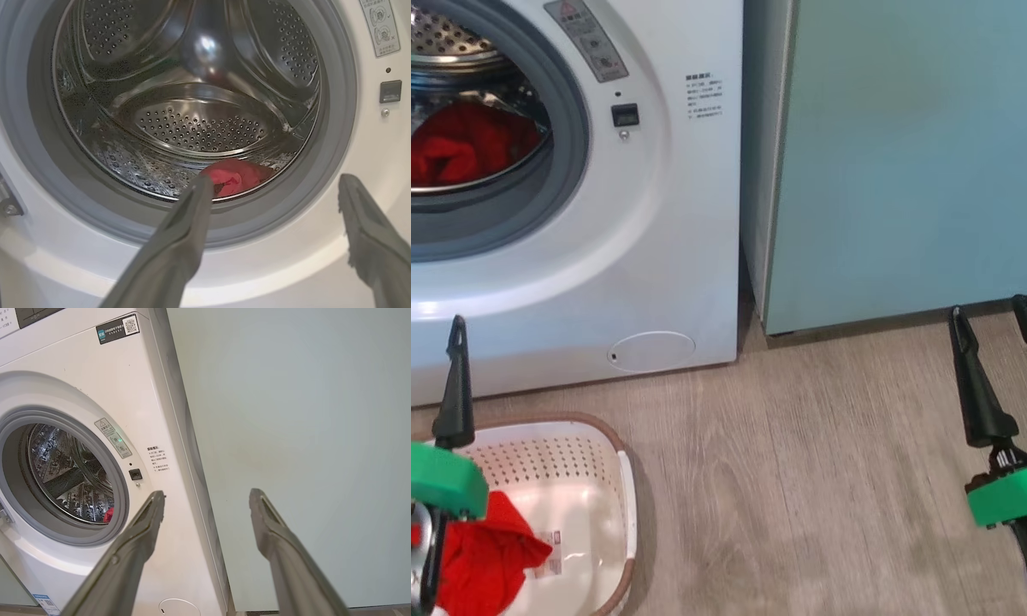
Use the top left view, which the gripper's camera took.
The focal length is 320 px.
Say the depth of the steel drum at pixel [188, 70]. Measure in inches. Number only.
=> 24.0
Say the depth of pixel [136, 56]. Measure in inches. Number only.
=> 23.3
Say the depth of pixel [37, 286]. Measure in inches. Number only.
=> 16.3
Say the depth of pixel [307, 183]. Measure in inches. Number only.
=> 13.5
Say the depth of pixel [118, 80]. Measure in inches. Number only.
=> 24.5
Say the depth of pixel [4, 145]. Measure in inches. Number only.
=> 13.2
